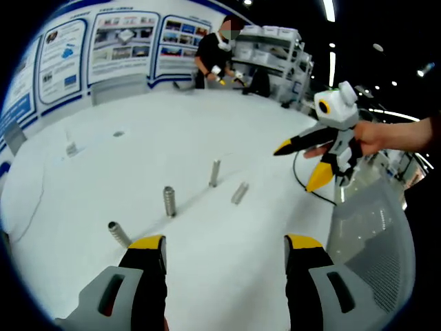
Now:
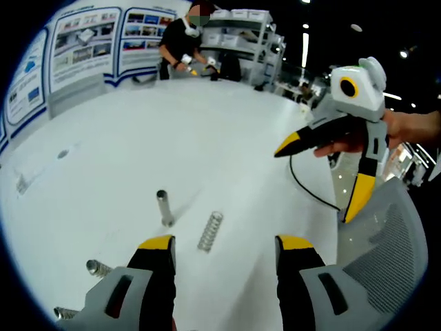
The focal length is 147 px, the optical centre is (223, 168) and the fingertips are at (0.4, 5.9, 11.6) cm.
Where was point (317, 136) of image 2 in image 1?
[304, 142]
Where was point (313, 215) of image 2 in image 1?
[306, 206]
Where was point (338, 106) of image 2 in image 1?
[321, 120]
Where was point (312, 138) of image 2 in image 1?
[300, 144]
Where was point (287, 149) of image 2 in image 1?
[282, 150]
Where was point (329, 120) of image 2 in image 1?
[313, 131]
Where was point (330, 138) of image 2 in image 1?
[315, 144]
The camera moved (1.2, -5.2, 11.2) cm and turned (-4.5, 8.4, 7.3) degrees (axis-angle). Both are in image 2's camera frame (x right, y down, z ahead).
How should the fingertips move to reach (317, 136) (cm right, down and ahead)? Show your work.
In image 1: (304, 142)
Lens distortion: too large to triangulate
Estimated depth ~ 17.1 cm
Right of the camera ~ 13.2 cm
Down from the camera ~ -4.6 cm
Offset = (right, down, depth) - fingertips = (13.2, -4.6, 17.1) - (0.4, 5.9, 11.6) = (12.8, -10.5, 5.5) cm
Would closing now pinch that exact spot? no
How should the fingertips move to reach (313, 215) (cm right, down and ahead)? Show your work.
In image 1: (306, 206)
Lens distortion: too large to triangulate
Estimated depth ~ 21.2 cm
Right of the camera ~ 15.8 cm
Down from the camera ~ 8.1 cm
Offset = (right, down, depth) - fingertips = (15.8, 8.1, 21.2) - (0.4, 5.9, 11.6) = (15.4, 2.2, 9.6) cm
Would closing now pinch that exact spot? no
